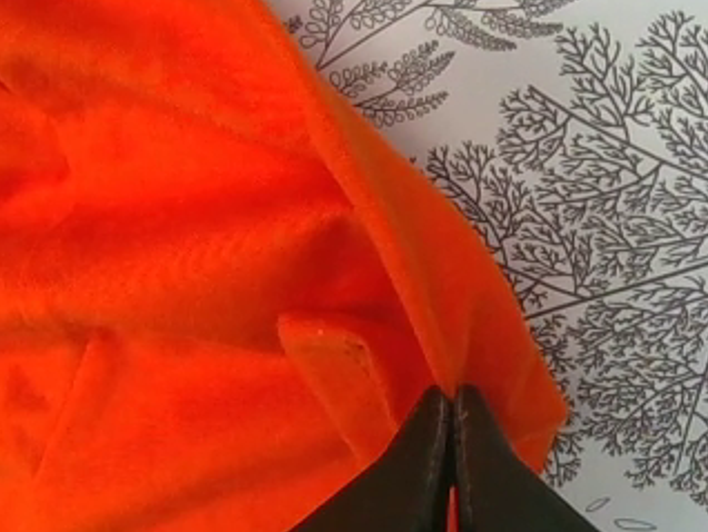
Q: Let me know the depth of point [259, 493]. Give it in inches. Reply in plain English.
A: The camera sees point [259, 493] at a depth of 7.8 inches.
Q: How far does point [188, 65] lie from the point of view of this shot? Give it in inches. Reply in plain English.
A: The camera sees point [188, 65] at a depth of 6.7 inches.
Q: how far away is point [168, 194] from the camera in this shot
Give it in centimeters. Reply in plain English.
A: Relative to the camera, point [168, 194] sits at a depth of 17.7 centimeters.
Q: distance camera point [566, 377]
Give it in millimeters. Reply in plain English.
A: Point [566, 377] lies at roughly 182 millimeters from the camera.
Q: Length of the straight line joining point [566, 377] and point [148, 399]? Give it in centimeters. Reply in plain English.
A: Point [566, 377] and point [148, 399] sit about 9.1 centimeters from each other.
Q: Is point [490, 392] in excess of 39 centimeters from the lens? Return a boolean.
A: False
